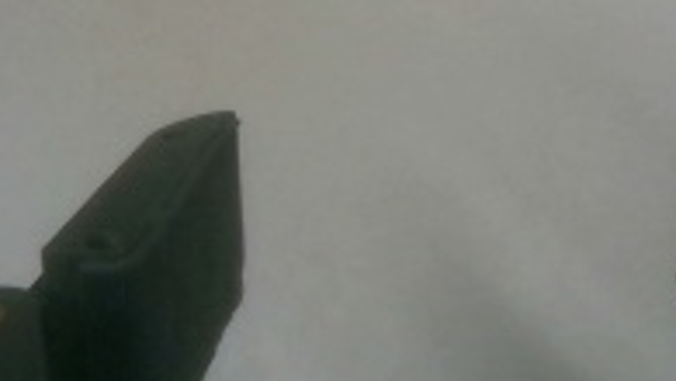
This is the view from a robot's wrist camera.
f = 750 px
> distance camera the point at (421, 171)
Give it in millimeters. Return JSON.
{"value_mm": 175}
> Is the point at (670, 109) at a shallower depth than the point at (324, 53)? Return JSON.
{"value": true}
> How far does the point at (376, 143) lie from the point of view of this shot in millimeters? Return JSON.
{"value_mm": 182}
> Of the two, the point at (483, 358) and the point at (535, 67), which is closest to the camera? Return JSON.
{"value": "point at (483, 358)"}
